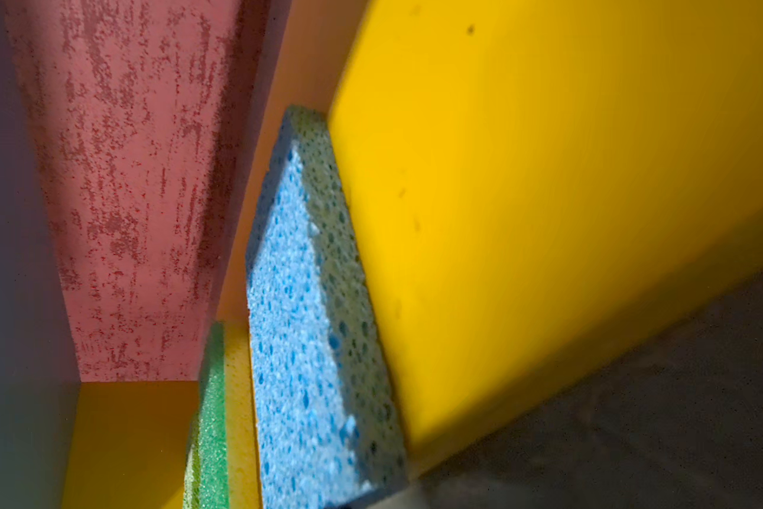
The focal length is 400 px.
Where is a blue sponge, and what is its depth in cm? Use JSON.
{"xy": [330, 436], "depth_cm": 8.8}
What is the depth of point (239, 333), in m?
0.232
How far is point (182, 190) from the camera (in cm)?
43.2
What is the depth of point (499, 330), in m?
0.066
